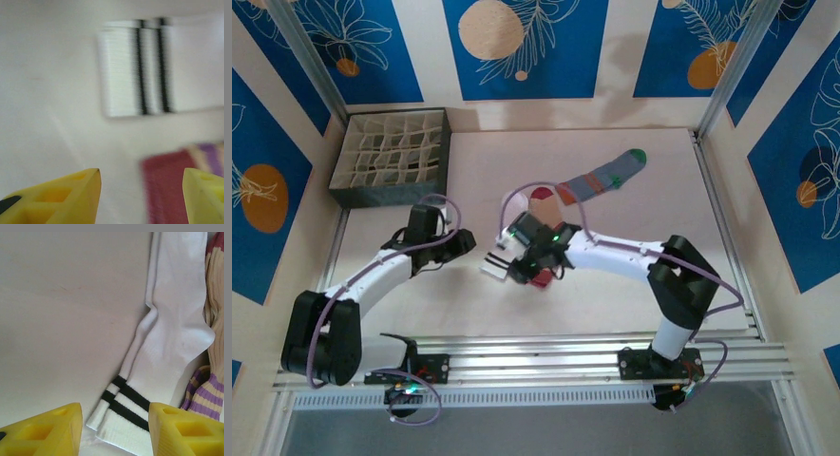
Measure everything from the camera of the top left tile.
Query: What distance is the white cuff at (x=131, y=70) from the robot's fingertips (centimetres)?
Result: 9.6
